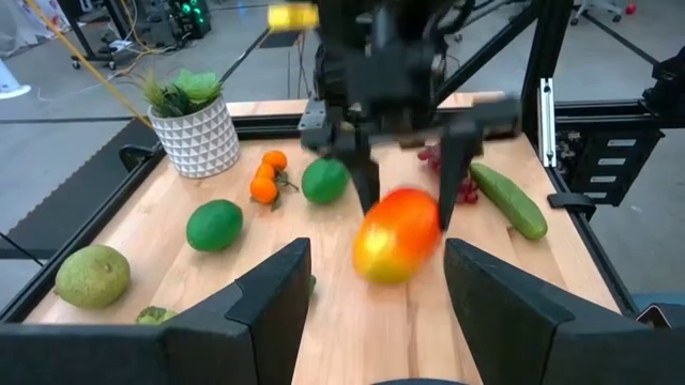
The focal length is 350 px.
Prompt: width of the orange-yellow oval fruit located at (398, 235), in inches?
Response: 2.1 inches

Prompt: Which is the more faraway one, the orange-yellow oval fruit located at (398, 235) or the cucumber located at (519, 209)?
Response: The cucumber

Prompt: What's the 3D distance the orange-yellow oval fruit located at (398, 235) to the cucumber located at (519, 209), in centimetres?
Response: 29.5 centimetres

